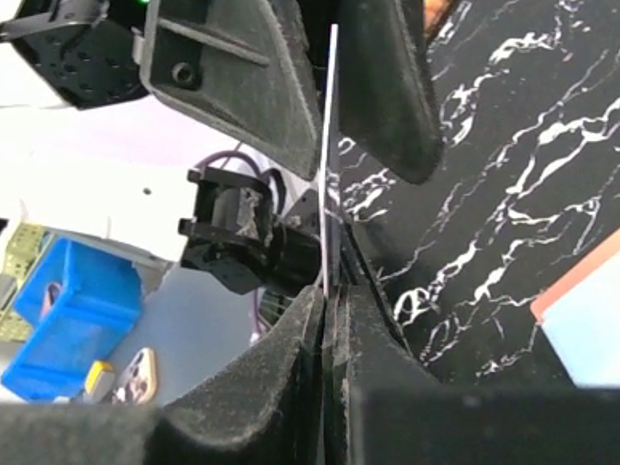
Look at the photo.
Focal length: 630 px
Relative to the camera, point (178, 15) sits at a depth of 20 cm.
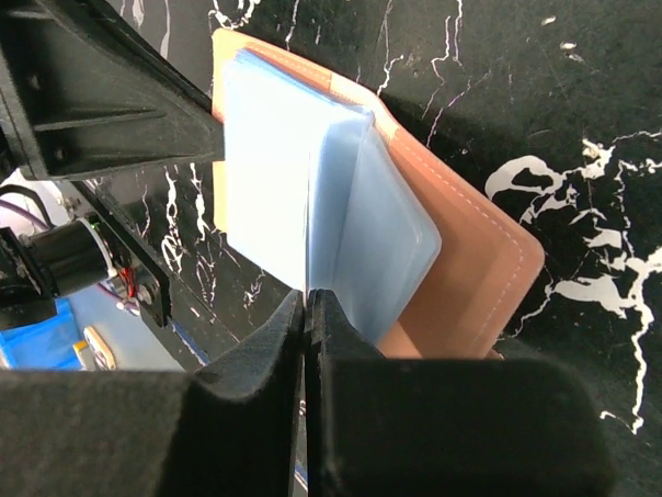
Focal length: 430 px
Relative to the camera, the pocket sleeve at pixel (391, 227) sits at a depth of 13 cm.
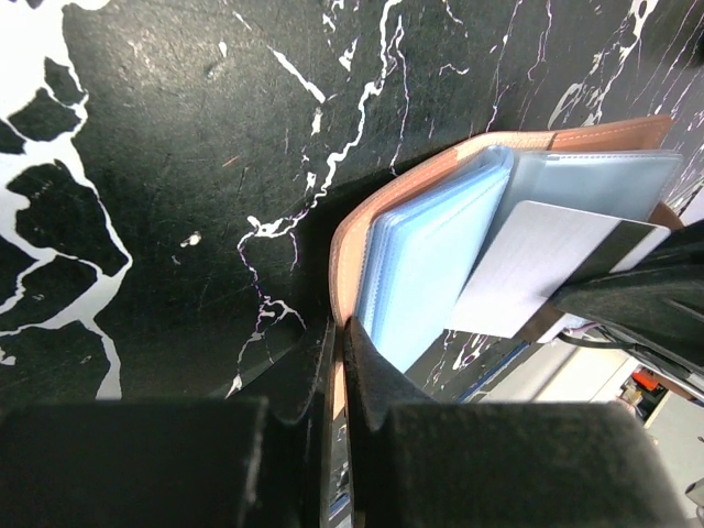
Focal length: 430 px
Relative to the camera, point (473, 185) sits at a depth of 14 cm.
